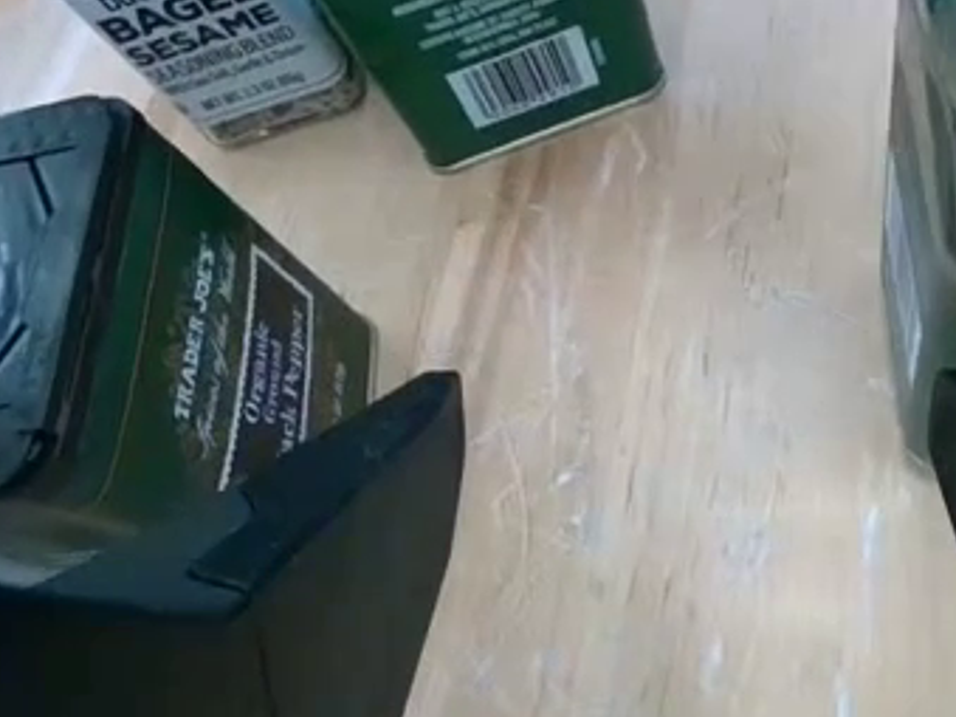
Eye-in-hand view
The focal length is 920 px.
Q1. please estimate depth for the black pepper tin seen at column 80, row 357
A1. It's 110 mm away.

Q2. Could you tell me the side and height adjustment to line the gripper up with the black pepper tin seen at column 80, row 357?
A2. Slide 72 mm to the left and 7 mm up.

